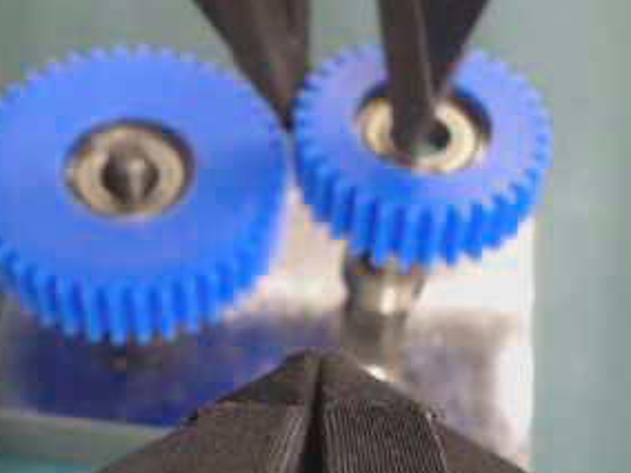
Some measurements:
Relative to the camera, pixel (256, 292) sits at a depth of 15 inches.
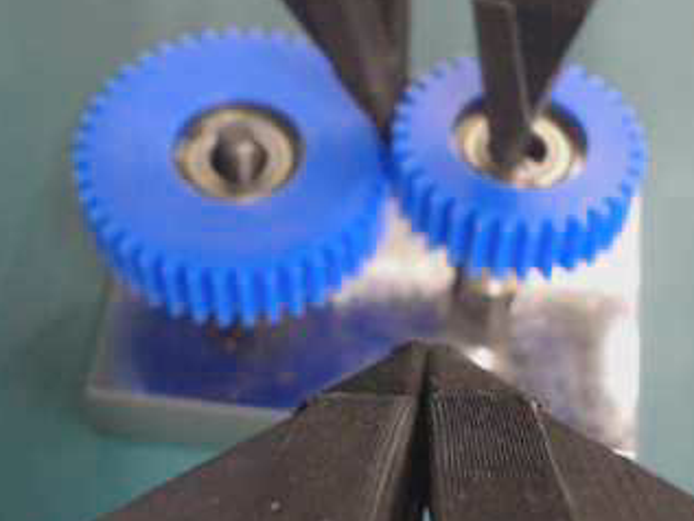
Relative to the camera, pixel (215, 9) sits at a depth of 18 inches.
